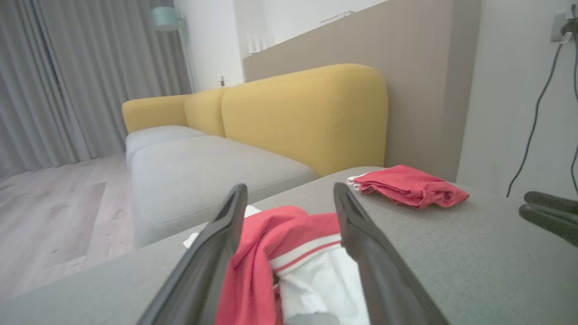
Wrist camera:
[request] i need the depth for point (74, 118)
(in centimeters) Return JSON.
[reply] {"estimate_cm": 266.6}
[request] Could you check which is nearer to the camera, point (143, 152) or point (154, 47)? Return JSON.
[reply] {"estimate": "point (143, 152)"}
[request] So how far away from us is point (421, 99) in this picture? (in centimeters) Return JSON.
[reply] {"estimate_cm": 77.0}
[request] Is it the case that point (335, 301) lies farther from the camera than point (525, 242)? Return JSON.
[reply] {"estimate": false}
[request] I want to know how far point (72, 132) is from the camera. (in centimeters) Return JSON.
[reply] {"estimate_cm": 267.8}
